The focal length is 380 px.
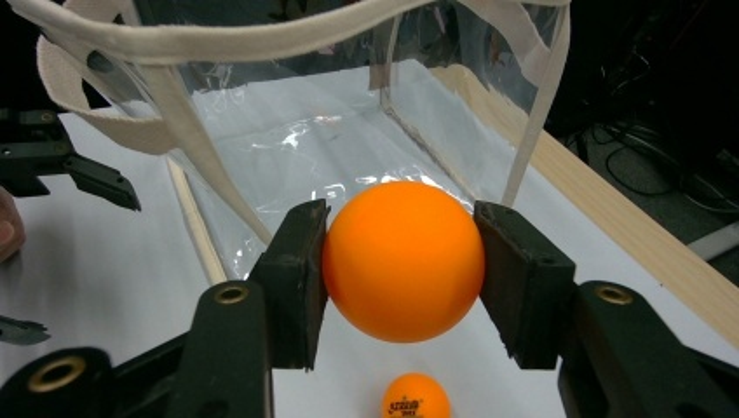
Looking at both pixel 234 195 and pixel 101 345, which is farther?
pixel 101 345

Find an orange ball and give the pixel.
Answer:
[401,260]

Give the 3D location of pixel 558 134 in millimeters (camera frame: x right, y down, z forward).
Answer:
(758, -294, 1508)

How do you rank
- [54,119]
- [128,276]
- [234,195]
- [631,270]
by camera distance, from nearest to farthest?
1. [234,195]
2. [54,119]
3. [128,276]
4. [631,270]

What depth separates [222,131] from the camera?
38.4 centimetres

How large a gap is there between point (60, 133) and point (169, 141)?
0.362 ft

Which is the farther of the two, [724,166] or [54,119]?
[724,166]

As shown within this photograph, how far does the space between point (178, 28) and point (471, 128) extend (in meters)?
0.383

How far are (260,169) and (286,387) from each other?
0.200 meters

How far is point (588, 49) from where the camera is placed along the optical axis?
4.297 ft

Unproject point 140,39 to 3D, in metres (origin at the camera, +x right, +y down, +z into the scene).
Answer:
(-0.067, -0.050, 0.111)

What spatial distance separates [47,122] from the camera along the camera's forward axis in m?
0.206

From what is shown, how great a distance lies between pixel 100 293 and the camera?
10.36 inches

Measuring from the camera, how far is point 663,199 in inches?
53.30

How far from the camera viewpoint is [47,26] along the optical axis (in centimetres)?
13.2

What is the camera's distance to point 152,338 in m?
0.248

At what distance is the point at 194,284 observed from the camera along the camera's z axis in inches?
10.88

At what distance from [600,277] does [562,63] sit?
0.202m
